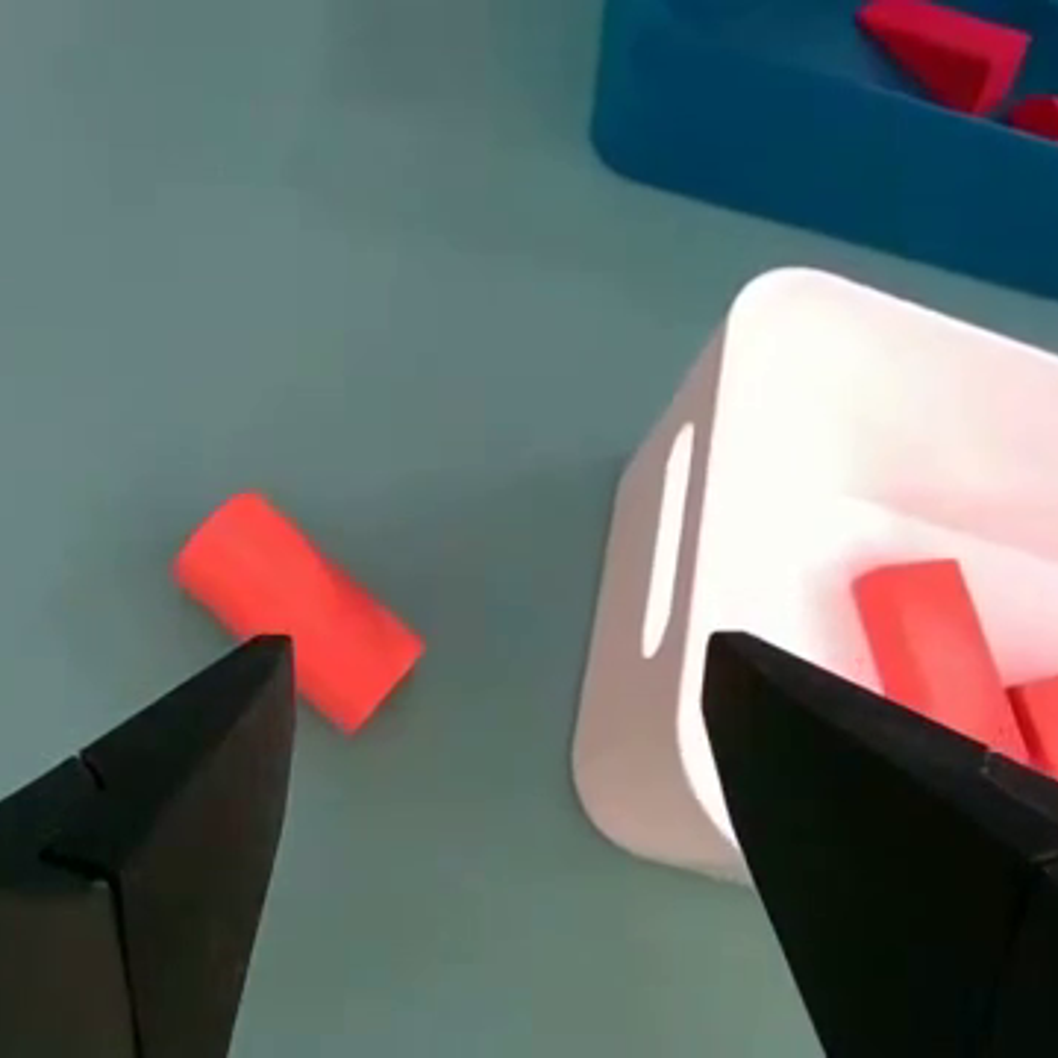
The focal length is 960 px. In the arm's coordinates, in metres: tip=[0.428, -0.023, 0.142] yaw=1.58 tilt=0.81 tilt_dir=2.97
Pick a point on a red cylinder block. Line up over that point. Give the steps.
Red cylinder block: pixel (298, 612)
Going straight down, the gripper lands at: (363, 831)
Gap right in the picture ≈ -0.021 m
Gap up in the picture ≈ 0.045 m
Picture right, in the arm's axes = (cos(yaw), sin(yaw)) = (cos(1.58), sin(1.58)) = (-0.009, 1.000)
Picture up, in the arm's axes = (-sin(yaw), cos(yaw)) = (-1.000, -0.009)
Move = gap right × picture right + gap up × picture up = -0.021 × (-0.009, 1.000) + 0.045 × (-1.000, -0.009) = (-0.045, -0.021) m
Target = tip + move = (0.428, -0.023) + (-0.045, -0.021) = (0.383, -0.044) m
Length of the move = √((-0.045)² + (-0.021)²) = 0.050 m
Already lined up (within 0.02 m)? 0.050 ≥ 0.02, so no
